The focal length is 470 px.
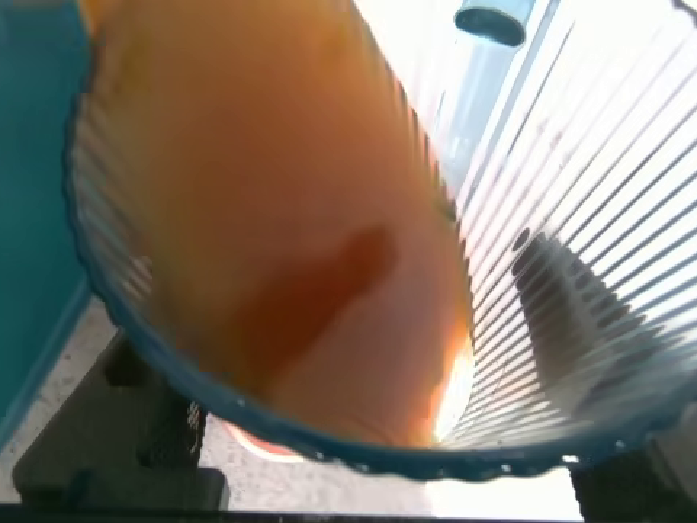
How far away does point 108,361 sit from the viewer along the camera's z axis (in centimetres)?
8.1

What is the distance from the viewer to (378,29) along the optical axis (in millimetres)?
123

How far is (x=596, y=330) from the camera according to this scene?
0.330ft

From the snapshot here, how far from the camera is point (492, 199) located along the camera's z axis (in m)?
0.133

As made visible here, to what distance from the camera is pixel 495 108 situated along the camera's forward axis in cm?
12.6

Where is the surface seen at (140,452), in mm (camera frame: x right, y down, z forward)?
(-31, 28, 68)

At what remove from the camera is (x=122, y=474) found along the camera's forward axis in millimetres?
65

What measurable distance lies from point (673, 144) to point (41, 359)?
0.515ft

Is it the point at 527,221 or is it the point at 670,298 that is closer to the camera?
the point at 670,298

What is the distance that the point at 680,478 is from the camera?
6.8 centimetres

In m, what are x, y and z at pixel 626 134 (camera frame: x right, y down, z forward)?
(0.062, -0.028, 0.106)

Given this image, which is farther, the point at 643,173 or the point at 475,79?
the point at 475,79

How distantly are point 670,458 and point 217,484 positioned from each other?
0.220 feet

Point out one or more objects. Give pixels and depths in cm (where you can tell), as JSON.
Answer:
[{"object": "cup", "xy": [571, 291], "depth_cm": 11.0}, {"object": "liquid", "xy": [295, 249]}]

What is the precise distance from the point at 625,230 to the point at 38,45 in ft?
0.593

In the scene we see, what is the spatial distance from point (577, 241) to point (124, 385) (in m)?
0.102

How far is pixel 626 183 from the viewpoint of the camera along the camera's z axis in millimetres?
106
